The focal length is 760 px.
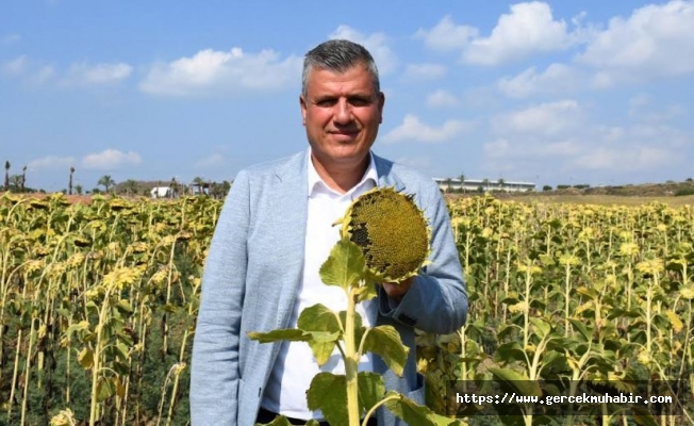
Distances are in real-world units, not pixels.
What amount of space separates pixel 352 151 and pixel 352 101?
146mm

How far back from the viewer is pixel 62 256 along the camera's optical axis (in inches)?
347

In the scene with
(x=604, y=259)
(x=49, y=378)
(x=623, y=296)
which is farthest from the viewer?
(x=604, y=259)

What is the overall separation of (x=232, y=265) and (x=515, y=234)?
12.4 m

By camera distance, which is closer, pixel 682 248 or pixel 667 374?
pixel 667 374

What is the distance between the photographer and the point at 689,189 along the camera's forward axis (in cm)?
6400

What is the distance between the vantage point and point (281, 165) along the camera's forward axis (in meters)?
2.48

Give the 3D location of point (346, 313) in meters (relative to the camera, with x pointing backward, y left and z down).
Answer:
(-1.62, 0.00, 0.22)

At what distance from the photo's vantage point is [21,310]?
575cm

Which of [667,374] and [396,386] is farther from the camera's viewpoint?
[667,374]

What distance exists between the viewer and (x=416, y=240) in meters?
1.63

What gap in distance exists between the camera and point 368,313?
219 centimetres

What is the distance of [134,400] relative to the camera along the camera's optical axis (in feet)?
20.1

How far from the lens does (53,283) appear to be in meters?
6.44

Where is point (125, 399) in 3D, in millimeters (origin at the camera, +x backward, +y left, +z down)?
(-4945, 1448, 1219)

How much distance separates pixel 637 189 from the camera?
67188 mm

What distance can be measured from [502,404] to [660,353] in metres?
2.71

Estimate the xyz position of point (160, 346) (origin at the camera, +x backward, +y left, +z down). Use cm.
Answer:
(-746, 184, 132)

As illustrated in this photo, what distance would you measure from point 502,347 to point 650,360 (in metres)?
1.99

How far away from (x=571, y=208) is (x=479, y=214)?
26.9ft

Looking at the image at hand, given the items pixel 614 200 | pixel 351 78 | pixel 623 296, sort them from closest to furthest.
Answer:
pixel 351 78 → pixel 623 296 → pixel 614 200

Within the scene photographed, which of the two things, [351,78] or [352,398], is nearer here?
[352,398]

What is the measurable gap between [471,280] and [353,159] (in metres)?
4.94
